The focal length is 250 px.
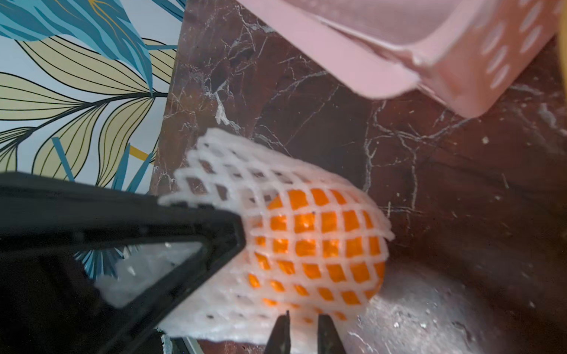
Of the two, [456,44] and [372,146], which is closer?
[456,44]

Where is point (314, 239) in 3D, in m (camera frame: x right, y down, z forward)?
(0.012, 0.023, 0.097)

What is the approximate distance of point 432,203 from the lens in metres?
0.130

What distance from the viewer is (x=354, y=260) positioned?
0.326ft

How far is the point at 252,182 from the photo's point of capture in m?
0.096

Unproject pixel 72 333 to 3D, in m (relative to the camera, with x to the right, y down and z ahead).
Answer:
(-0.066, 0.047, 0.083)

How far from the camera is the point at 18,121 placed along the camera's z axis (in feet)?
1.426

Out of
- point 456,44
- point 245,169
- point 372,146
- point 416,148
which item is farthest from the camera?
point 372,146

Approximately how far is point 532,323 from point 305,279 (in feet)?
0.319

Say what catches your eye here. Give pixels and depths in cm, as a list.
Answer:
- orange [316,246]: 9.8 cm

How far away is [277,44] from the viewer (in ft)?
0.832

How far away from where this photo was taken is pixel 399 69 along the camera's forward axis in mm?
67

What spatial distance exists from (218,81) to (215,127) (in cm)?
5.7

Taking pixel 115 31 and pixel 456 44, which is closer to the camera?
pixel 456 44

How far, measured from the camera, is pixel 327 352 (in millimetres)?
71

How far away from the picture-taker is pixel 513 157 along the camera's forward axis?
0.108 meters

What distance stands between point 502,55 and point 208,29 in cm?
38.6

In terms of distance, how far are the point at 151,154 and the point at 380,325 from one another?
1.835 feet
